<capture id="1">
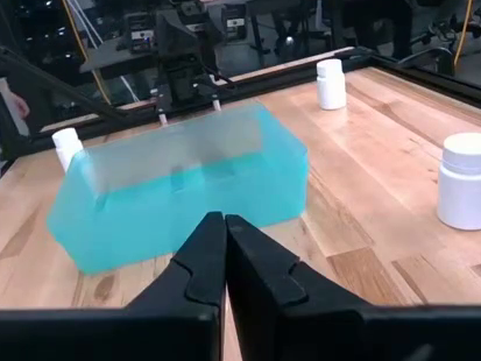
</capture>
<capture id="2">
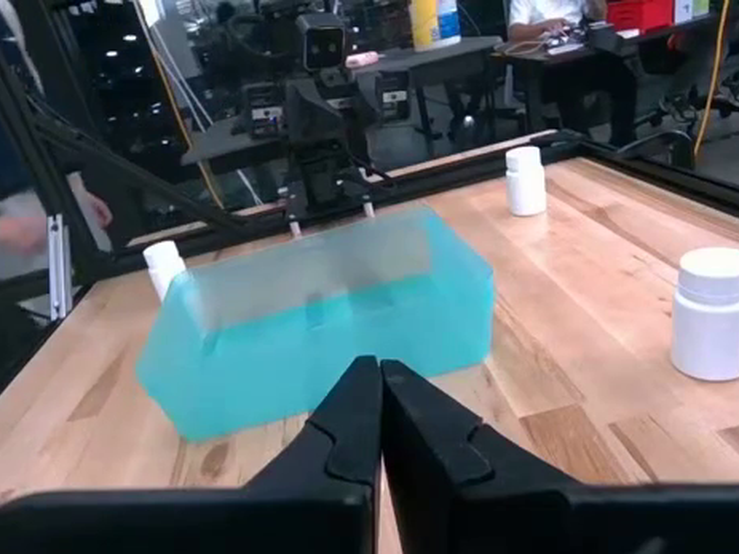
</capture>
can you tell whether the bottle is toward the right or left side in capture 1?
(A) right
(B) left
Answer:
A
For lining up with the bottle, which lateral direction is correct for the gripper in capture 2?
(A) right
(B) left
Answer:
A
